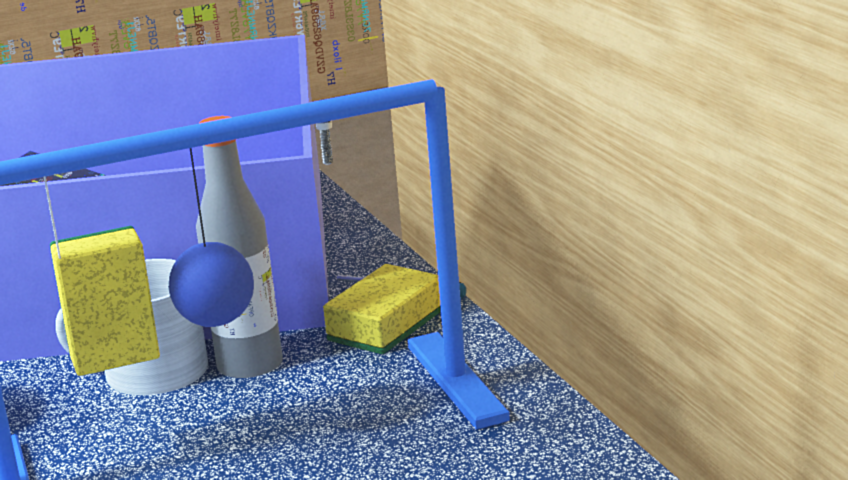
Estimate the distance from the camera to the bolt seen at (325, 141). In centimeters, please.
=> 121 cm from the camera.
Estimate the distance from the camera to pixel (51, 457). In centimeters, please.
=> 127 cm from the camera.
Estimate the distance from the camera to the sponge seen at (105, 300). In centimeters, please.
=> 119 cm from the camera.
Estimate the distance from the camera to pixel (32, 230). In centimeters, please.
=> 139 cm from the camera.
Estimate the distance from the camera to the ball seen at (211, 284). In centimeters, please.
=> 118 cm from the camera.
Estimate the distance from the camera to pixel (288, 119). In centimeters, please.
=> 118 cm from the camera.
